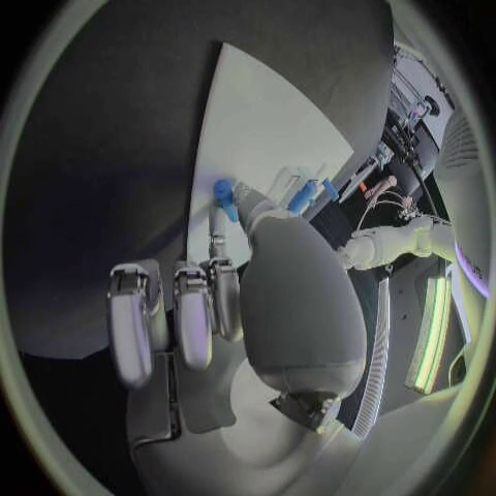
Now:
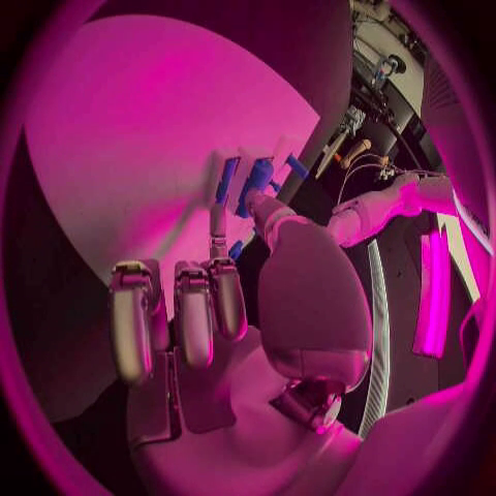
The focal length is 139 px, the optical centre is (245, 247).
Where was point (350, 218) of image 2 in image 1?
[366, 245]
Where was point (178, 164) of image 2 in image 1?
[266, 168]
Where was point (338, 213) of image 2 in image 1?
[356, 238]
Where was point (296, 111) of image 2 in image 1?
[338, 147]
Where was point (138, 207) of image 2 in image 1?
[236, 186]
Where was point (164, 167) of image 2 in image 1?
[260, 167]
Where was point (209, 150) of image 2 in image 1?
[283, 165]
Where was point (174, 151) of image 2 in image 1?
[268, 159]
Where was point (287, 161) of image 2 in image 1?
[323, 183]
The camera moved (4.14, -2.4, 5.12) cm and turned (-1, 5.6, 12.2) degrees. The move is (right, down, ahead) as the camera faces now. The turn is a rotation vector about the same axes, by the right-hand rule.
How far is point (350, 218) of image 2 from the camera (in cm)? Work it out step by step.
In image 1: (366, 245)
Lens distortion: too large to triangulate
Depth ≈ 31.9 cm
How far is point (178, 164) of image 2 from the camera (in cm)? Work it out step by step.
In image 1: (266, 168)
Lens distortion: too large to triangulate
Depth ≈ 8.4 cm
